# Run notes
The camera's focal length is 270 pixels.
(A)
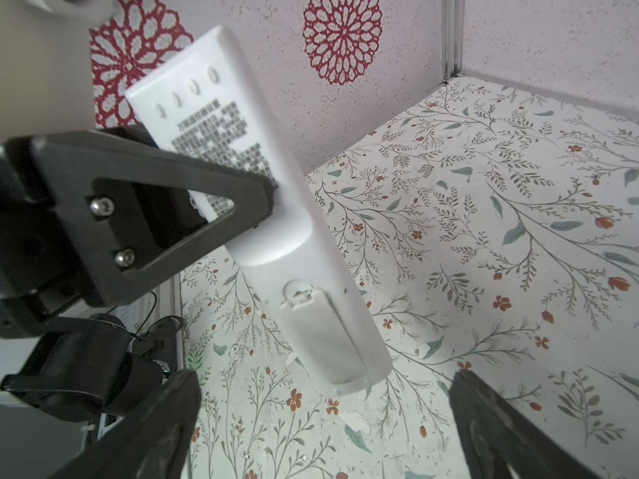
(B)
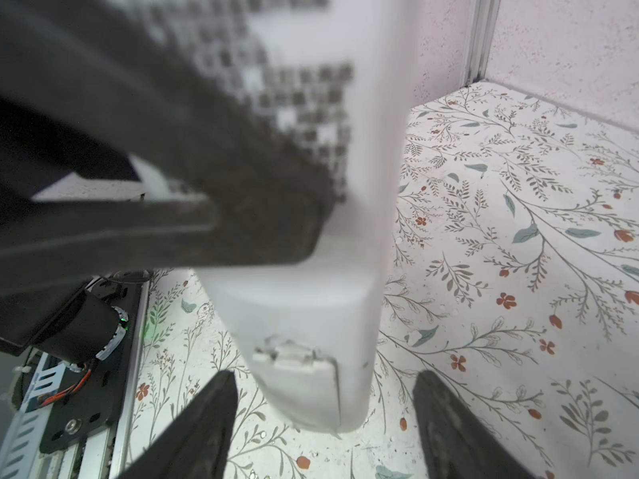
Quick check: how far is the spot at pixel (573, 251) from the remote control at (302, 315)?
around 34.3 centimetres
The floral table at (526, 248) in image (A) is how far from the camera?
around 30.9 centimetres
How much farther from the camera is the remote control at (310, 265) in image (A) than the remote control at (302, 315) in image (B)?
6.2 centimetres
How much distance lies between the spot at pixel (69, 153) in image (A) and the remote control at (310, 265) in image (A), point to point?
around 9.7 centimetres
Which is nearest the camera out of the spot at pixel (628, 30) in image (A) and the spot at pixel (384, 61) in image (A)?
the spot at pixel (628, 30) in image (A)
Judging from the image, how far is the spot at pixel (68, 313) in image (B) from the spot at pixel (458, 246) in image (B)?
around 41.7 centimetres
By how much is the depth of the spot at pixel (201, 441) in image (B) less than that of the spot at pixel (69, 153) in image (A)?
2.1 centimetres
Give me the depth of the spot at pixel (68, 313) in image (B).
around 27.2 centimetres
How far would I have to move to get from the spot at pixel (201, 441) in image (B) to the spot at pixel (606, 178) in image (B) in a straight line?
around 48.0 centimetres
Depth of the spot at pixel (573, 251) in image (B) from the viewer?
around 27.5 centimetres
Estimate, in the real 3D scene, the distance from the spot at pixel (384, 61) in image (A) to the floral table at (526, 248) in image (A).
around 47.0 centimetres
